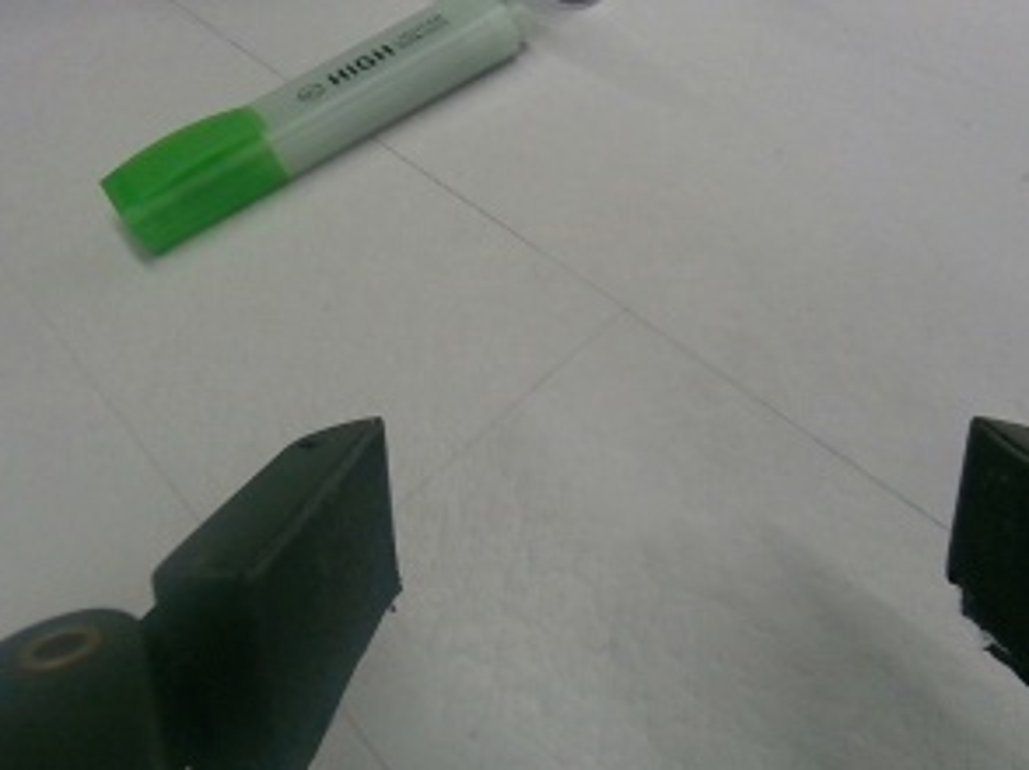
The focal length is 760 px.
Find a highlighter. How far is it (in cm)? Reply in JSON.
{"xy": [306, 117], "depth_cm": 19.2}
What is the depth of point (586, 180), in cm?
18.7
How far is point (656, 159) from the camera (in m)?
0.19
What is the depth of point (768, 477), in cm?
14.1
